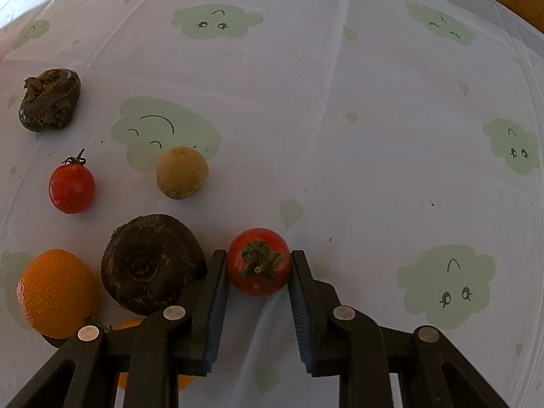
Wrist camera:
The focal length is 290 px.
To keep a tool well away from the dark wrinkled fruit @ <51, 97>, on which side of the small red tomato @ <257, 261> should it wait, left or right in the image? right
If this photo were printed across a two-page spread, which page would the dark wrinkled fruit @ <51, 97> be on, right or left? left
